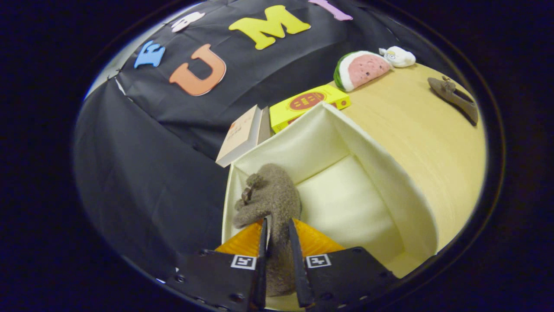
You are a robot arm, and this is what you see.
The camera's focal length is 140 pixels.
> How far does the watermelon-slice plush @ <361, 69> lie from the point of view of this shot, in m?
0.333 m.
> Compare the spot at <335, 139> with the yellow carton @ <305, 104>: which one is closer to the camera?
The spot at <335, 139>.
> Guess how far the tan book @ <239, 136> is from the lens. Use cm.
44.7 cm.
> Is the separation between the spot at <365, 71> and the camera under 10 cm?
Nope.
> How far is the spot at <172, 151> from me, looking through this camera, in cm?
67.5 cm.
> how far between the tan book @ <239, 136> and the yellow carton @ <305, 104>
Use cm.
24.8 cm.
